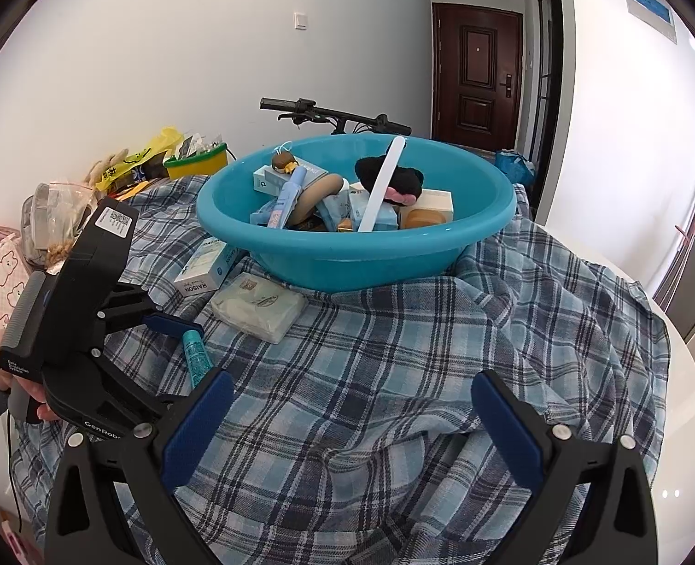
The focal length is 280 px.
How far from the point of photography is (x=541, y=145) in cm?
174.9

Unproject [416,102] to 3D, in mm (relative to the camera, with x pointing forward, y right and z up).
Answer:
(2704, 783, 2063)

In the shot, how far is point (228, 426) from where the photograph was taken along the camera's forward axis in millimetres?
175

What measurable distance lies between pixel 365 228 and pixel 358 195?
66 mm

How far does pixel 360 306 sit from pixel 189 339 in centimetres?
15.5

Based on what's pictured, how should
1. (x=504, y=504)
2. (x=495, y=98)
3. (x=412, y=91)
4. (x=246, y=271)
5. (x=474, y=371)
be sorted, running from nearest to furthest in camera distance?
(x=504, y=504) < (x=474, y=371) < (x=246, y=271) < (x=412, y=91) < (x=495, y=98)

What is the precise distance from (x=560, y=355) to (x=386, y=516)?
197mm

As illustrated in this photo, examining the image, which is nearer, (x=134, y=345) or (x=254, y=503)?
(x=254, y=503)

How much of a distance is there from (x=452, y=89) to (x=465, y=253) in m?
4.00

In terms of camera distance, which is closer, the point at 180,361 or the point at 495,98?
the point at 180,361

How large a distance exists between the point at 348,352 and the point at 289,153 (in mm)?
232

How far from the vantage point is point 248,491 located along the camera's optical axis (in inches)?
5.46

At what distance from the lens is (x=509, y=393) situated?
8.2cm

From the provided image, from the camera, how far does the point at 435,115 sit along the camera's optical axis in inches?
133.86

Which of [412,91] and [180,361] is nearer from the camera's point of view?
[180,361]

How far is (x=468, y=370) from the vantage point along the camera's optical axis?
0.19m

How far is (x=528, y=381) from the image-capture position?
0.17m

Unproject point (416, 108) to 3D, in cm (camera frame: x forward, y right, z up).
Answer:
(274.9, 78.6, 200.3)

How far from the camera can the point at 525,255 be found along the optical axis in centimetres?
30.0

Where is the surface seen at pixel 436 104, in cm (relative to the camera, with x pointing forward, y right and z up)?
(328.1, 124.1, 251.5)

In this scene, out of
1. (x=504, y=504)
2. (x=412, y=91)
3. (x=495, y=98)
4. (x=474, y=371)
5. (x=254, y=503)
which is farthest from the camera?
(x=495, y=98)

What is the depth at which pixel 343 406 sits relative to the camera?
189mm

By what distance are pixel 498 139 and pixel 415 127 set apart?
132.0 cm
